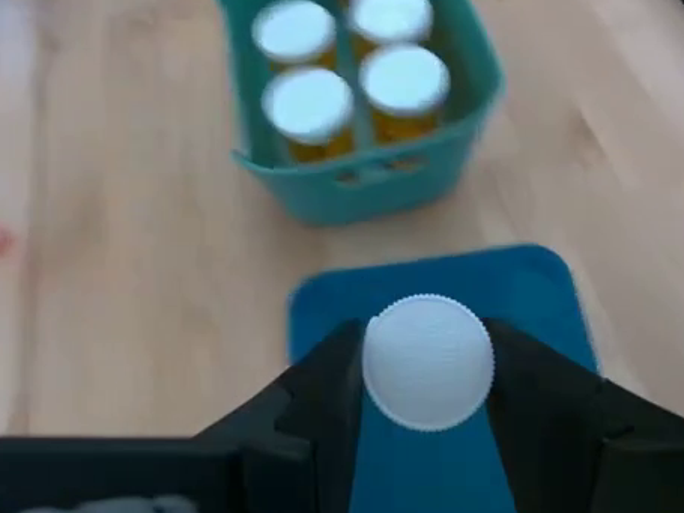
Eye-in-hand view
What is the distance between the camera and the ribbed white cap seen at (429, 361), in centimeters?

9 centimeters.

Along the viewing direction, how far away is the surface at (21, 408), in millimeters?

287 millimeters.

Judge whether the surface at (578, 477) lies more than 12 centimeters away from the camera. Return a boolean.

False

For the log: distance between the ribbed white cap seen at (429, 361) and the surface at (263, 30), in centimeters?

26 centimeters.

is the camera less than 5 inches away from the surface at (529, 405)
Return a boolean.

True

